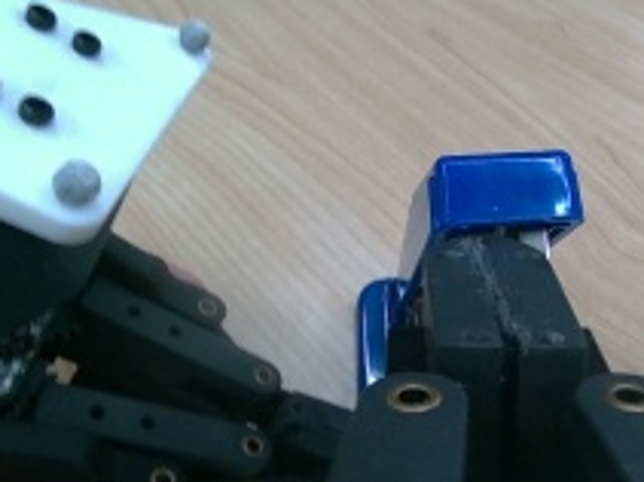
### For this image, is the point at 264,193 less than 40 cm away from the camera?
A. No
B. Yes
B. Yes

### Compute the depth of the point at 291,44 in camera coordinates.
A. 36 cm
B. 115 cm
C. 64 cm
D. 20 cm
A. 36 cm

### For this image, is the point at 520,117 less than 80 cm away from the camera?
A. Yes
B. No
A. Yes

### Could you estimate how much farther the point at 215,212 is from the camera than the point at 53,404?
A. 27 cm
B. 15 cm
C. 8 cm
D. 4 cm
B. 15 cm

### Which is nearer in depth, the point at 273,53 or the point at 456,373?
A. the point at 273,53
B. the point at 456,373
B. the point at 456,373

